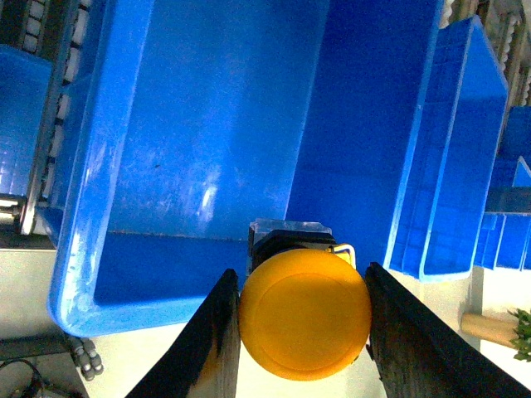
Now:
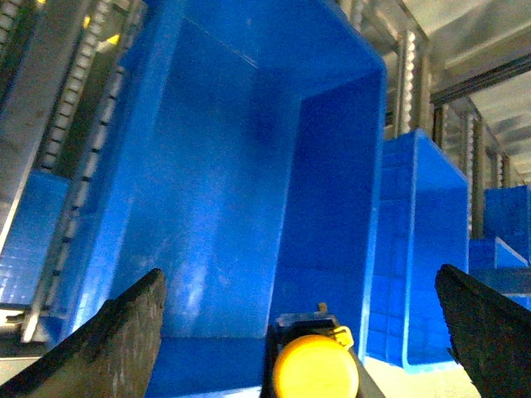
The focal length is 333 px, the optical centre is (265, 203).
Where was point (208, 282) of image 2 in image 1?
[223, 181]
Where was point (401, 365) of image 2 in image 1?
[416, 274]
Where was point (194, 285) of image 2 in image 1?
[208, 184]
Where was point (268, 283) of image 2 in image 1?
[285, 188]
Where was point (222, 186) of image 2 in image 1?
[241, 71]
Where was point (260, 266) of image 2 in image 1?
[278, 169]
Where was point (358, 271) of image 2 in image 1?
[389, 177]
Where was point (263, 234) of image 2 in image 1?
[283, 133]
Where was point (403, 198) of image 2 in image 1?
[443, 101]
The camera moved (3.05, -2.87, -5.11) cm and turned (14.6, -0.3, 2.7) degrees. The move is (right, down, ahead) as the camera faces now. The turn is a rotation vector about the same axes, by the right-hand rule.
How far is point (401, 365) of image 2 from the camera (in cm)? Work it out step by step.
Same point in image 1: (416, 274)
Lens distortion: small
Without the rotation = (416, 274) rotated by (-14.6, 0.3, -2.7) degrees = (438, 362)
Shift in x = 438 - 401 = 37 px
Pixels from centre = 438 - 265 = 173 px
Depth = (focal length * move right - pixels from centre * move ahead) / shift = (333 * 3.05 - 173 * (-5.11)) / 37 = (1015.65 - (-884.03)) / 37 = 1899.68 / 37 = 51.3 cm
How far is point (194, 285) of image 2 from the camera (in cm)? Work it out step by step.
Same point in image 1: (208, 184)
Lens distortion: small
Without the rotation = (208, 184) rotated by (-14.6, 0.3, -2.7) degrees = (210, 272)
Shift in x = 210 - 194 = 16 px
Pixels from centre = 210 - 265 = -55 px
Depth = (focal length * move right - pixels from centre * move ahead) / shift = (333 * 3.05 - (-55) * (-5.11)) / 16 = (1015.65 - 281.05) / 16 = 734.6 / 16 = 45.9 cm
